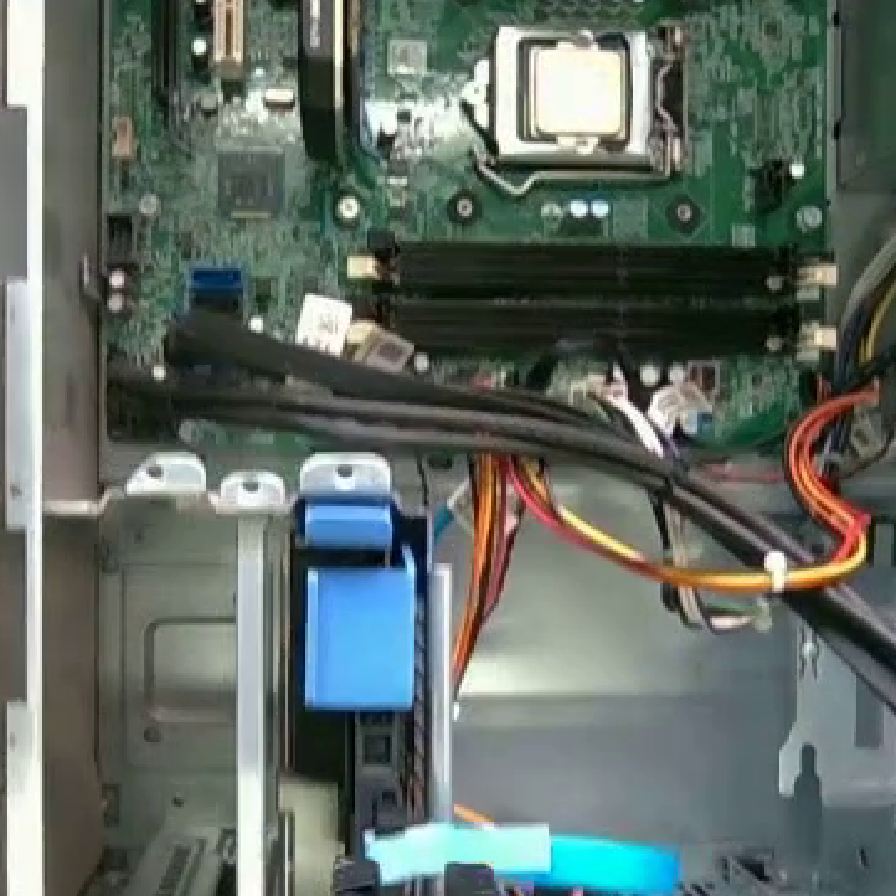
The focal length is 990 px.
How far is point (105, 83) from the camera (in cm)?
32.6
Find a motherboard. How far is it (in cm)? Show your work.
Pixel: (435, 142)
Edges: (107, 174), (827, 174)
Apparent span = 827 - 107 = 720 px
Physical span ≈ 24.5 cm
Distance from the camera = focal length * physical span / apparent span = 990 * 24.5 / 720 = 33.7 cm
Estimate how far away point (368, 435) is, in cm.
25.9
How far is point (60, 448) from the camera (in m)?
0.279
